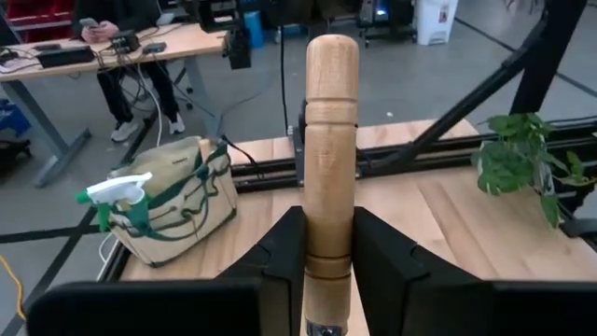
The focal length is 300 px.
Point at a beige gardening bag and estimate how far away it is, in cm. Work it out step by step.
Pixel: (189, 188)
Edge pixels: (114, 233), (229, 159)
Size in the image = √((229 − 114)² + (233 − 159)²) = 137 px
True size ≈ 20.4 cm
Depth = focal length × true size / size in the image = 300 × 20.4 / 137 = 44.7 cm
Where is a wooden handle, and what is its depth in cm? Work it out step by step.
Pixel: (332, 50)
Edge pixels: (305, 184), (353, 185)
Size in the image = √((353 − 305)² + (185 − 184)²) = 48 px
True size ≈ 1.5 cm
Depth = focal length × true size / size in the image = 300 × 1.5 / 48 = 9.4 cm
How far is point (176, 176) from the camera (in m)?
0.49
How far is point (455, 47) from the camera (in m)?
3.40
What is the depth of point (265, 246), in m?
0.07
